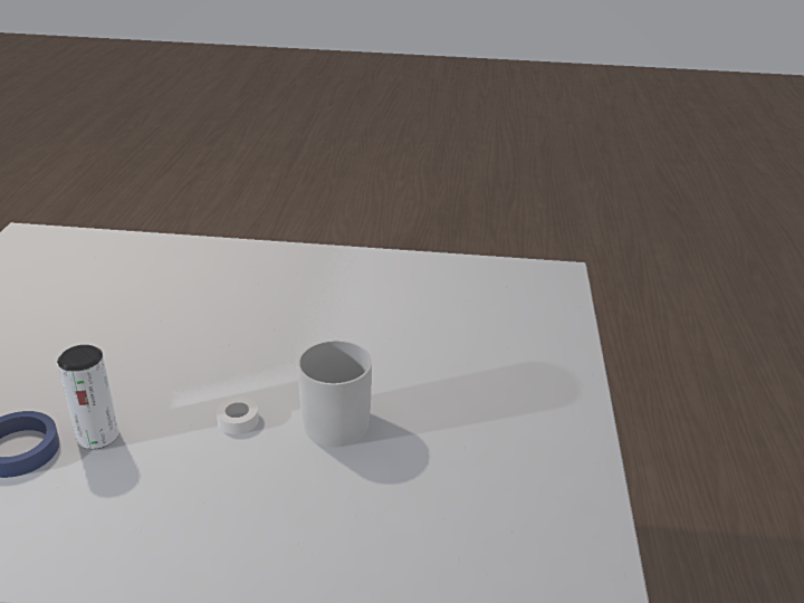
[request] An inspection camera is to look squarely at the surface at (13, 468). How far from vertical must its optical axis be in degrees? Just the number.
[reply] 89
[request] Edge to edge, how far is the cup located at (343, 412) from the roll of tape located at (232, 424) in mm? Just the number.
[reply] 60
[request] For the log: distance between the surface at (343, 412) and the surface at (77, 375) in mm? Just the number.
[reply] 325
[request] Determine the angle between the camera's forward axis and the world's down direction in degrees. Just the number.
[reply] 58
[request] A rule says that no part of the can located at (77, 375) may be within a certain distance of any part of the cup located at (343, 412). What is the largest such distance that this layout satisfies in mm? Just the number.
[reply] 237
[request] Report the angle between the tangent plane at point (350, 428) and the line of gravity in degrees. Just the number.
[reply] 3
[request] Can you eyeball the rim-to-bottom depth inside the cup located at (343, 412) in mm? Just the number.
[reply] 100
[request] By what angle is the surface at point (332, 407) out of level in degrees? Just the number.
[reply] 89
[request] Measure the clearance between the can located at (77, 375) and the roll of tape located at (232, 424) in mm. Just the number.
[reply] 127
